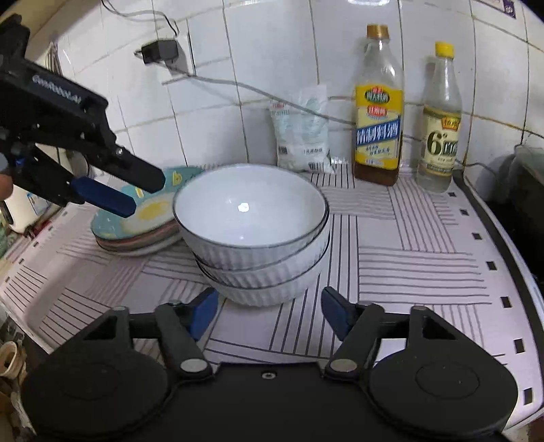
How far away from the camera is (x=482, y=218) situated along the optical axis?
285 mm

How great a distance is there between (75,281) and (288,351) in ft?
0.957

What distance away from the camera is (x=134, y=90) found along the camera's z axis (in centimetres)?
42.6

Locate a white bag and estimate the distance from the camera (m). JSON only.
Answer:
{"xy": [303, 136], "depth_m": 0.385}

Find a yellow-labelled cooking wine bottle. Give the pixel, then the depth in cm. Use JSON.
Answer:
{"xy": [379, 112], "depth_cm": 31.1}

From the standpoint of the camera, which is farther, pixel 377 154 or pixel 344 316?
pixel 377 154

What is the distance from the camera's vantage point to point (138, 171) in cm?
13.0

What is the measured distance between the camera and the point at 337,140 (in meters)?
0.425

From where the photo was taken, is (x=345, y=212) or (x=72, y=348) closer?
(x=72, y=348)

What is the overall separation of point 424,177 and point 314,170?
188 mm

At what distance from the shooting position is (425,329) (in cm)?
7.8

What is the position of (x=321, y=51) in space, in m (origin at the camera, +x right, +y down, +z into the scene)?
(0.084, -0.299, 0.334)

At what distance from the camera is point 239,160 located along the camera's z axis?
49.5 cm

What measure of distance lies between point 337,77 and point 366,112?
0.095 meters

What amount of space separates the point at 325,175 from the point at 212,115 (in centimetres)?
24.4

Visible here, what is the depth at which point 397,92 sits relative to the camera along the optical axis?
0.281m

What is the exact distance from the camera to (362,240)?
0.916 ft

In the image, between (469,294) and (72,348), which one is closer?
(72,348)

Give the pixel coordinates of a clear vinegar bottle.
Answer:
[440, 119]

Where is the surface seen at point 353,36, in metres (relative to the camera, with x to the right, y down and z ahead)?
(0.134, -0.319, 0.304)
